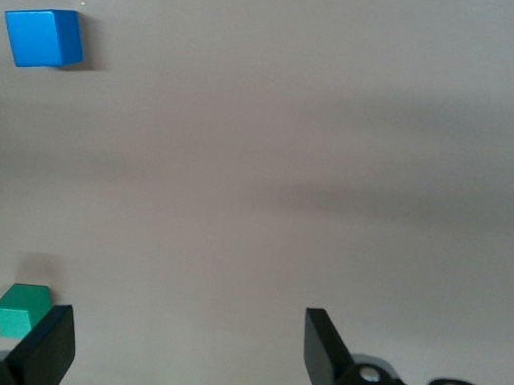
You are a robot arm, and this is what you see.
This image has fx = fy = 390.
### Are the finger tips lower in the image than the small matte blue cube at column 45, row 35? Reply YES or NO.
YES

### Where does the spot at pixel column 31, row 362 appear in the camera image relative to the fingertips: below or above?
below

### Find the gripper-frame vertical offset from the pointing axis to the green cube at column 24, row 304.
14.4 cm down

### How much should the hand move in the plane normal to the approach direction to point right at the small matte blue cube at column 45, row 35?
14.8 cm to the left; 16.4 cm up

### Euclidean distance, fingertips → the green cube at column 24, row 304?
42.5 cm

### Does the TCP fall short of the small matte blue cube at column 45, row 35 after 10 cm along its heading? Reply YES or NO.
YES

